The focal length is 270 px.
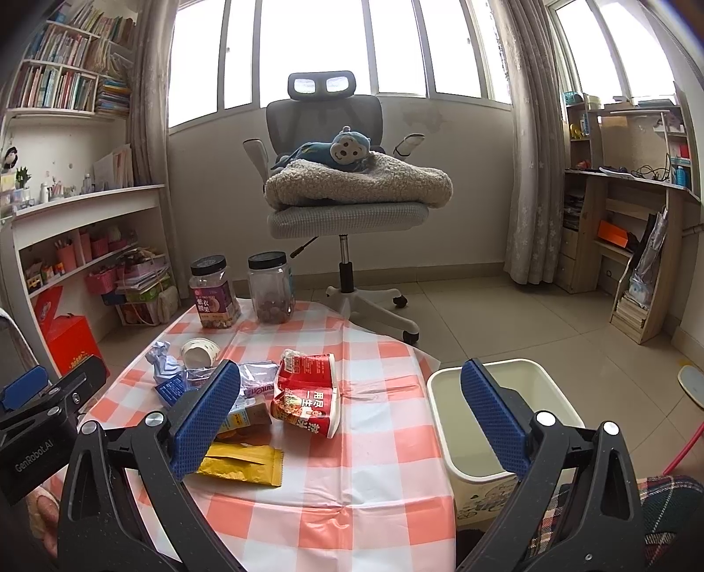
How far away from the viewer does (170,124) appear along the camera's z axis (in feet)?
3.926

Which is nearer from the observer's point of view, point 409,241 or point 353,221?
point 353,221

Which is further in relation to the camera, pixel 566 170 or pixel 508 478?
pixel 566 170

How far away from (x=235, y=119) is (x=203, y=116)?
226mm

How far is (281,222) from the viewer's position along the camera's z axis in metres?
0.679

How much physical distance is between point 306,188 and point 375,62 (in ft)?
3.833

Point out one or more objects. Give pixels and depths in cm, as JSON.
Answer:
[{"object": "cream bin", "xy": [445, 396], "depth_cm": 43.7}]

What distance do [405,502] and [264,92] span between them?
5.720 ft

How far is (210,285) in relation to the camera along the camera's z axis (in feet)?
1.928

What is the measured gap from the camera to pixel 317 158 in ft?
2.523

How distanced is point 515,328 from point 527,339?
0.311 feet

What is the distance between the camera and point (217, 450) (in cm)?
27.0

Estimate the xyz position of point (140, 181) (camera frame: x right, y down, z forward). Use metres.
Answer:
(-1.255, -0.627, 1.155)

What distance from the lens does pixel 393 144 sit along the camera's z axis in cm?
132.0

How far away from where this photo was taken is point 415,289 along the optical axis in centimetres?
147.4

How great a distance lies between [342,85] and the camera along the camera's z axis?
1.010 m

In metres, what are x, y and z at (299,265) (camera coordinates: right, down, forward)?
(-0.304, -0.127, 1.552)

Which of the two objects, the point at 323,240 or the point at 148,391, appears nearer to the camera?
the point at 148,391
